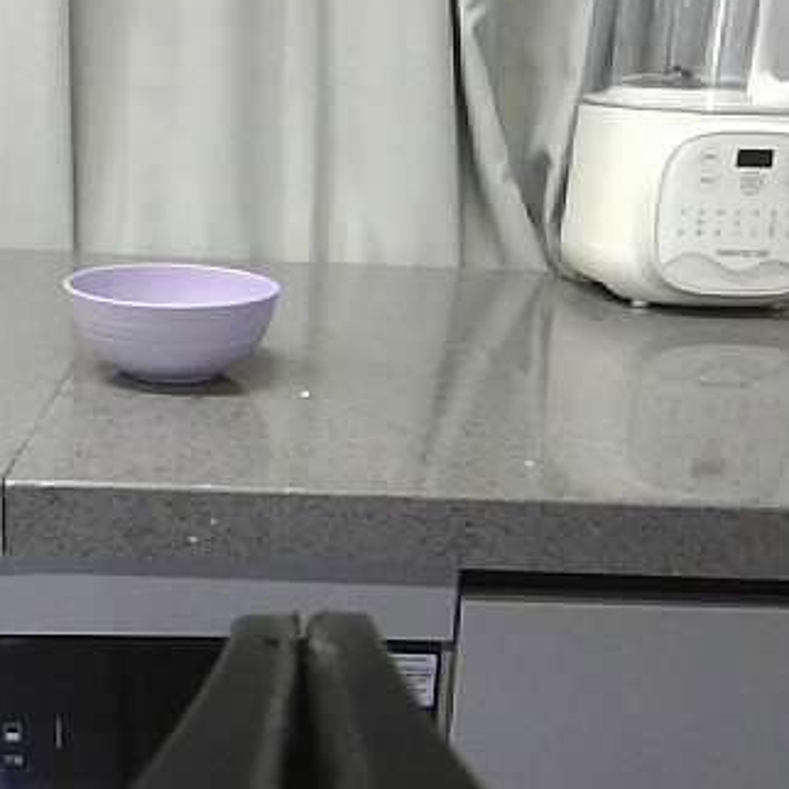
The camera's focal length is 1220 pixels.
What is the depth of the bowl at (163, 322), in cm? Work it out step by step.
Actual span: about 11.6 cm
Edges: (74, 322), (268, 322)
Apparent span = 268 - 74 = 194 px
Depth = focal length * actual span / apparent span = 1220 * 11.6 / 194 = 72.9 cm
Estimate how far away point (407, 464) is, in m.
0.635
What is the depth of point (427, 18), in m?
1.145
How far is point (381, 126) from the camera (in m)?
1.181
